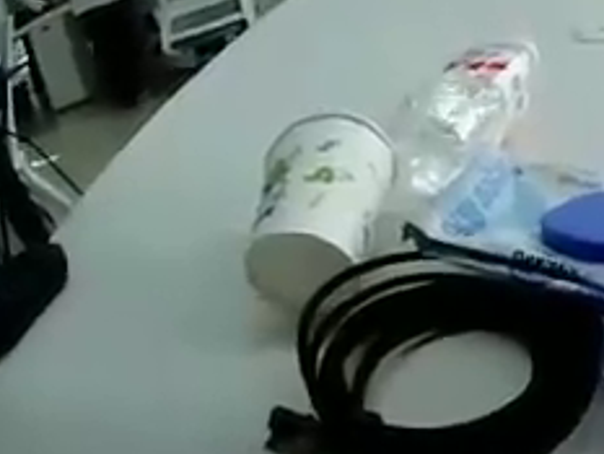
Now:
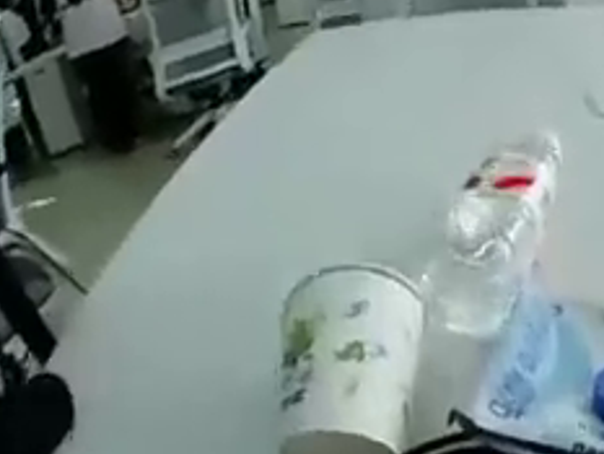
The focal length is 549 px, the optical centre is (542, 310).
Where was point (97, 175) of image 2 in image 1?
[101, 127]
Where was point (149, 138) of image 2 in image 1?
[152, 92]
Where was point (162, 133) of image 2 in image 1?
[166, 86]
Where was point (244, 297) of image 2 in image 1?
[236, 176]
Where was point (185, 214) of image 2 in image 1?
[186, 119]
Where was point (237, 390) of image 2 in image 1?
[219, 245]
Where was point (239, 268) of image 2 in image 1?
[233, 155]
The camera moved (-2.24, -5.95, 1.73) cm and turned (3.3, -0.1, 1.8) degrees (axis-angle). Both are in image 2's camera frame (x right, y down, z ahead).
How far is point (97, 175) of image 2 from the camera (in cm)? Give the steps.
In image 1: (101, 127)
Lens distortion: too large to triangulate
Depth by eye: about 225.1 cm
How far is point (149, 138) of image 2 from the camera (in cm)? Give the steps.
In image 1: (152, 92)
Lens distortion: too large to triangulate
Depth by eye: about 251.5 cm
